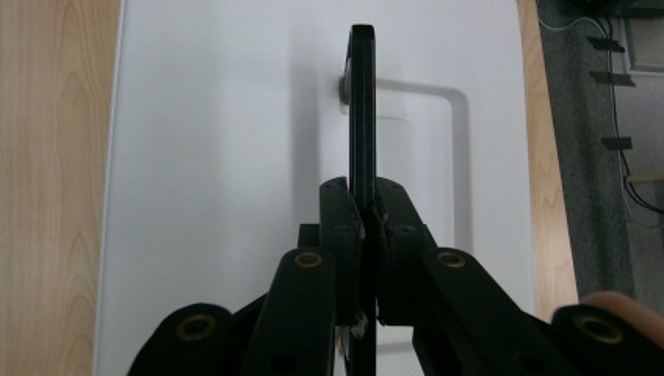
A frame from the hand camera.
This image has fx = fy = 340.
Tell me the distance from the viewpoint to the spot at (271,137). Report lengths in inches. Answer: 10.9
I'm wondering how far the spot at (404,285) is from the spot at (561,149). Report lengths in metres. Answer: 1.374
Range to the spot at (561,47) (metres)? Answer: 1.236
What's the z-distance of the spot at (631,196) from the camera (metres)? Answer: 1.254
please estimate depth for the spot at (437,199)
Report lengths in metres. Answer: 0.310
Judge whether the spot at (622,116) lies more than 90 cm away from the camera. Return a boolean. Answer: True
